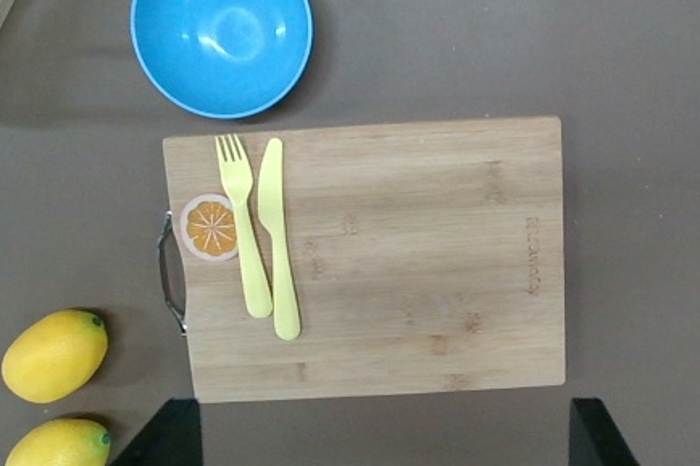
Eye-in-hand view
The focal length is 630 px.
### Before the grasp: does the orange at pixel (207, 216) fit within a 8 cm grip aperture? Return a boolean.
true

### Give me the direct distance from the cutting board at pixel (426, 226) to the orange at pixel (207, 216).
18.4 cm

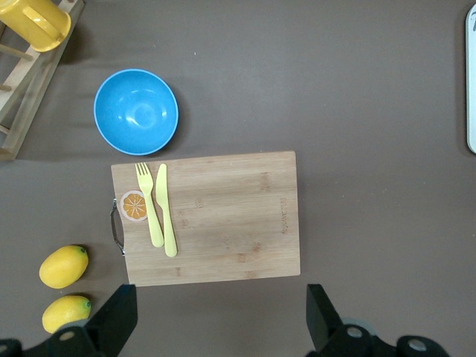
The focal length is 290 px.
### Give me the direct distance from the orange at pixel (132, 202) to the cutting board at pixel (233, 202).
18.3 cm

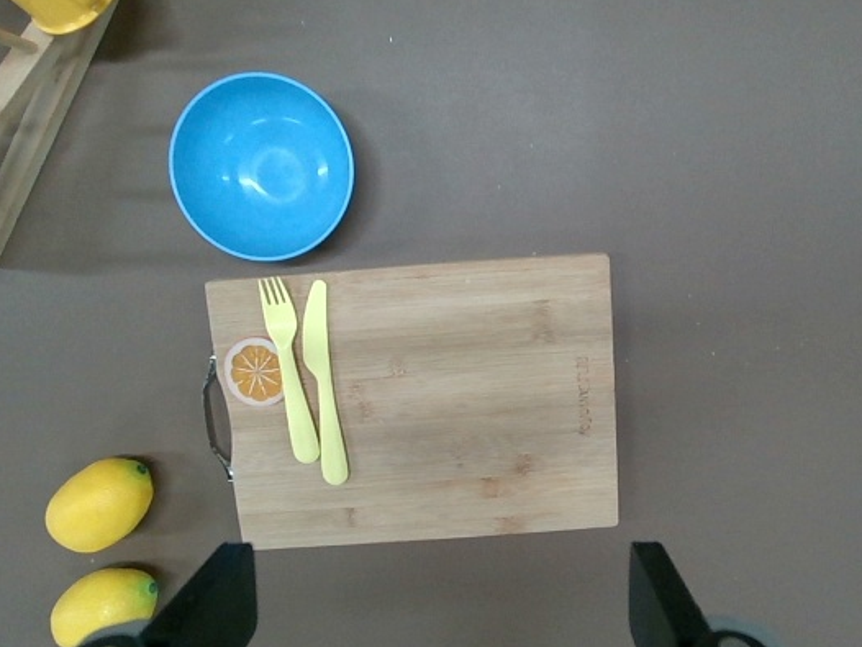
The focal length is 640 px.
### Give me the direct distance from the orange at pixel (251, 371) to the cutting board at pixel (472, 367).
18.3 cm

